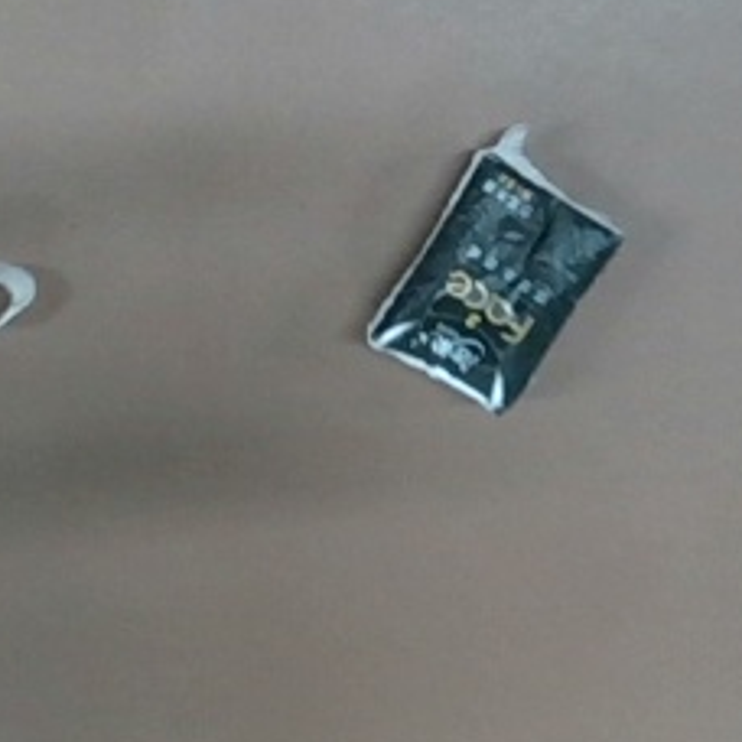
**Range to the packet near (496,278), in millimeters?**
407 millimeters

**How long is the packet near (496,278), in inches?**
2.9 inches

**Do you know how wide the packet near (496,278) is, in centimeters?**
5.3 centimeters

